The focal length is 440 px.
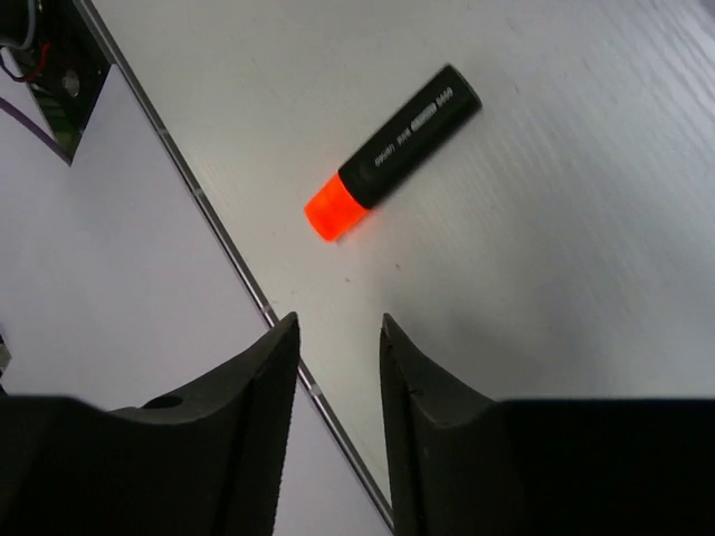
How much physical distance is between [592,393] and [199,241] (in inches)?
10.38

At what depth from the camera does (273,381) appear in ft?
0.321

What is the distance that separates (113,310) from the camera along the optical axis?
1.369 ft

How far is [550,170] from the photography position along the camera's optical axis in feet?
0.596

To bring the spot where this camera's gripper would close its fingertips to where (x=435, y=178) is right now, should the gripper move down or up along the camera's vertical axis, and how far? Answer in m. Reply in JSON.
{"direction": "up", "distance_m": 0.063}

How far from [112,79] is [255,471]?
1.136 feet

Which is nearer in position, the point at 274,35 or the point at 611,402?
the point at 611,402

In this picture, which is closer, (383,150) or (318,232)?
(383,150)

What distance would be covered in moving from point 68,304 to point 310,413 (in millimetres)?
337

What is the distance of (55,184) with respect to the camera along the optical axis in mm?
418

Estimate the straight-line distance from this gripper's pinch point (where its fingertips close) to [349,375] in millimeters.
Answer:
131

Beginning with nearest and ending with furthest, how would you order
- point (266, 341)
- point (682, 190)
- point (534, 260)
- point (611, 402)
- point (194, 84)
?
point (611, 402), point (266, 341), point (682, 190), point (534, 260), point (194, 84)

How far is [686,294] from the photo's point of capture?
16.6 centimetres

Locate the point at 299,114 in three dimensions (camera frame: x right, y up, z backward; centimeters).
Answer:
(-3.2, 8.9, -24.4)

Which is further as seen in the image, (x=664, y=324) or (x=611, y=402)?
(x=664, y=324)

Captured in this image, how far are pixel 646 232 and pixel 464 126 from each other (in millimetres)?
86

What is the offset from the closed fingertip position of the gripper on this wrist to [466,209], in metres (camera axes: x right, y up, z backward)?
(0.057, 0.047, -0.056)

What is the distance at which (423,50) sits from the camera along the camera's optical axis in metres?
0.198

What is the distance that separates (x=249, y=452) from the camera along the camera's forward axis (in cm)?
7.7

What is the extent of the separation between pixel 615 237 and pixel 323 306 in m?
0.160

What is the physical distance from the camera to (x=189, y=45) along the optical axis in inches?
10.93

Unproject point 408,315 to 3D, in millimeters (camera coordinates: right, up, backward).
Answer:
(27, -22, -238)

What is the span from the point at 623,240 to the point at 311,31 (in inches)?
7.14

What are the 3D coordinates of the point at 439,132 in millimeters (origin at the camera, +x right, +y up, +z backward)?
(36, 63, -193)

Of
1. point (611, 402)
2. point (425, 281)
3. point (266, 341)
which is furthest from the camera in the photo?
point (425, 281)

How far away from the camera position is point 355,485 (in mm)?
291

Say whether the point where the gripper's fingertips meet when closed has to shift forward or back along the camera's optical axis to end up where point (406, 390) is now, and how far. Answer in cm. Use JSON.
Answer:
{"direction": "back", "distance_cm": 6.5}
